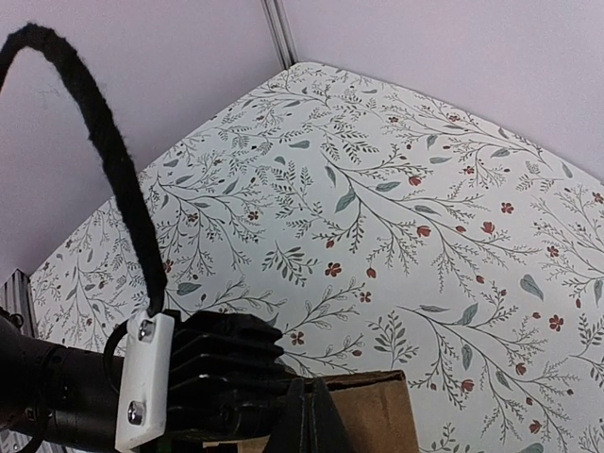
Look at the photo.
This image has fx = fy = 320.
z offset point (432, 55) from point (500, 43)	9.7 centimetres
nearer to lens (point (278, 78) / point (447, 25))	Point (447, 25)
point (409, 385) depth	24.1 centimetres
